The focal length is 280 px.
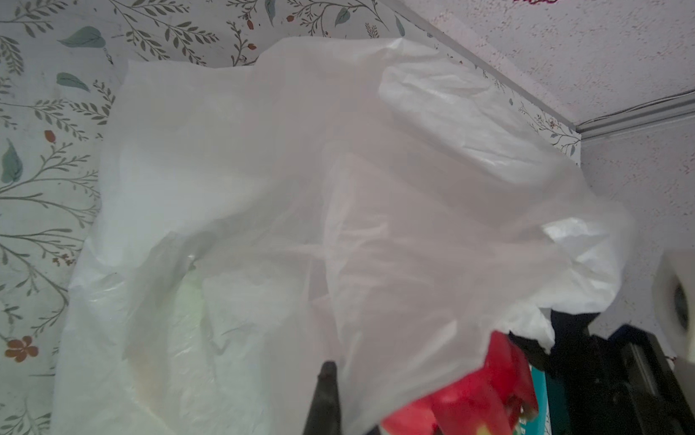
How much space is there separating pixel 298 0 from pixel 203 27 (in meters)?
0.120

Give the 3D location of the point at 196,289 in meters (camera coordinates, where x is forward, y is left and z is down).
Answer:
(0.259, 0.138, 0.062)

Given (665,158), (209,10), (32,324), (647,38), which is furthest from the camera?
(665,158)

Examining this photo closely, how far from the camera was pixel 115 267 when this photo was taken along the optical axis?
0.238 meters

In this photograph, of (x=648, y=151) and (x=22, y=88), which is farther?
(x=648, y=151)

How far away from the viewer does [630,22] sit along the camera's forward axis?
441 millimetres

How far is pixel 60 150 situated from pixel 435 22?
20.54 inches

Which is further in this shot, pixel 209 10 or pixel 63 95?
pixel 209 10

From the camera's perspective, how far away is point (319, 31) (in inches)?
13.93

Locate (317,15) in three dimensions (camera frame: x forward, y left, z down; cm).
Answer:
(35.4, 3.8, -23.8)

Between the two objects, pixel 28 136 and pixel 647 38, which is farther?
pixel 647 38

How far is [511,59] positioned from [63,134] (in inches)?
26.30

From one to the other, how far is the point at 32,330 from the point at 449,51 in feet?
1.942

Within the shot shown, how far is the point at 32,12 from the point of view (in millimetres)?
234

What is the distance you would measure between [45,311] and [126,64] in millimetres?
213

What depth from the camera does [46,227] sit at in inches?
9.23

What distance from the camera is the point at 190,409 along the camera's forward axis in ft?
0.826

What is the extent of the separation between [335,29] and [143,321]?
1.219 feet

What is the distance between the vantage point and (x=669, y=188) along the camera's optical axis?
1.922ft

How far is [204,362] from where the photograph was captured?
255 millimetres

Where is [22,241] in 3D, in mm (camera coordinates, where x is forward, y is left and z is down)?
(227, 263, 18)

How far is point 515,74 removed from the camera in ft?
1.874

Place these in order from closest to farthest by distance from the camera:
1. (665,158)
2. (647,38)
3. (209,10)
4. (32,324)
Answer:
(32,324)
(209,10)
(647,38)
(665,158)
